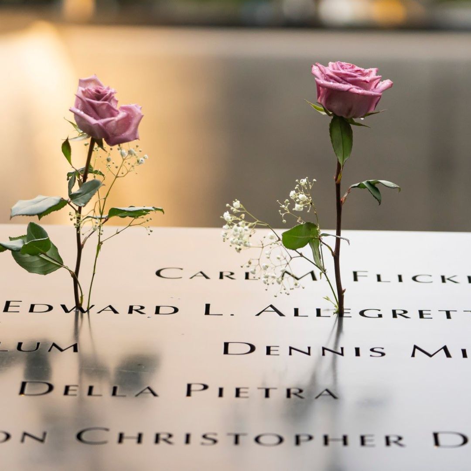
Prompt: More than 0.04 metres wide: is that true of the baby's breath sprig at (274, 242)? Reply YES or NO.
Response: YES

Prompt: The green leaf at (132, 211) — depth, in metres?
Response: 0.905 metres

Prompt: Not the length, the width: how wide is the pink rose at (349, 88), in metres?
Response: 0.051 metres

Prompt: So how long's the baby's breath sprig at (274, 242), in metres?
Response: 0.127 metres

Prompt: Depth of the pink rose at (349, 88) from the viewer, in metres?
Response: 0.858 metres

